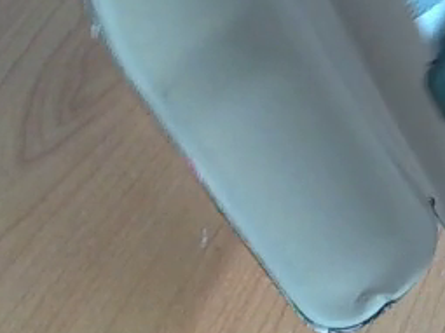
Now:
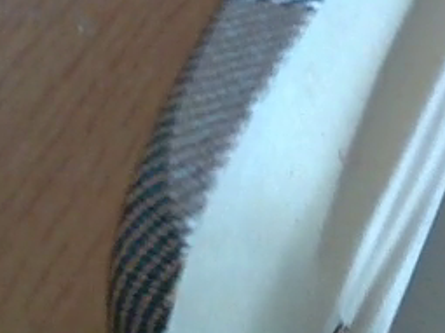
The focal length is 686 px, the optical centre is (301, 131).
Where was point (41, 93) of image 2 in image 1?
[120, 196]
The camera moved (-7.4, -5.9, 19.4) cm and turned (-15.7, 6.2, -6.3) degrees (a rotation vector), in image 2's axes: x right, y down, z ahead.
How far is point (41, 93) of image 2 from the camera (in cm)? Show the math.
Match in image 1: (120, 196)
Lens distortion: small
Corrected for the turn = (120, 196) rotated by (15.7, -6.2, 6.3) degrees = (38, -20)
Disparity in y = -20 - 93 = -113 px
Pixels from centre = -20 - 131 = -151 px
Depth = (focal length × move down - pixels from centre × move ahead) / disparity = (686 × (-5.9) - (-151) × 19.4) / (-113) = (-4047.4 - (-2929.4)) / (-113) = -1118 / (-113) = 9.9 cm
